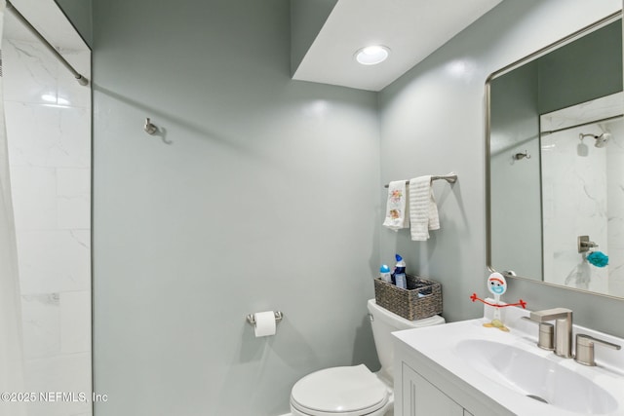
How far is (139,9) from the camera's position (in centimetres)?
154

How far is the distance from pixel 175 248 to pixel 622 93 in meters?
1.84

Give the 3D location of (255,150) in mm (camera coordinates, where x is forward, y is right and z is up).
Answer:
(1729, -320, 329)

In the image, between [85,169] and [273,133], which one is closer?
[85,169]

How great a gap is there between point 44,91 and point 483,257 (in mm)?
2101

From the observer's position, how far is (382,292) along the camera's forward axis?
1.63 meters

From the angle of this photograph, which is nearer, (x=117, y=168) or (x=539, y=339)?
(x=539, y=339)

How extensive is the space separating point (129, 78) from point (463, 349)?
1895 mm

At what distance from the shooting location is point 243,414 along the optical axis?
1.69m

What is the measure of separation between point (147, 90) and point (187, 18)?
17.8 inches

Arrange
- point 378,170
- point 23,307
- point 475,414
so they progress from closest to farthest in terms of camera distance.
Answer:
point 475,414, point 23,307, point 378,170

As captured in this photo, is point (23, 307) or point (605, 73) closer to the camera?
point (605, 73)

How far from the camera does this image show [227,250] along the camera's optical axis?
1673mm

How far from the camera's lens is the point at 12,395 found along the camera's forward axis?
0.73 meters

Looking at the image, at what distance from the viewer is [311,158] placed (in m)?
1.84

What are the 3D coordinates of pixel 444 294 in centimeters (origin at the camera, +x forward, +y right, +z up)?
(149, 65, -43)

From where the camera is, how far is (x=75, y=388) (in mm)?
1419

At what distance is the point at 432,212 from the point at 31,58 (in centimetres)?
199

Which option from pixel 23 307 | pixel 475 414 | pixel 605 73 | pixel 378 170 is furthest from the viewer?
pixel 378 170

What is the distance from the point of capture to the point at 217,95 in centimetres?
167

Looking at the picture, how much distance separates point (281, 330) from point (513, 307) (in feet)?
3.87

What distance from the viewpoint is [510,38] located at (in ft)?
3.83

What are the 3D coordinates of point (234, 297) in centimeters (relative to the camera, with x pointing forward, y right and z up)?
(168, -43, -50)
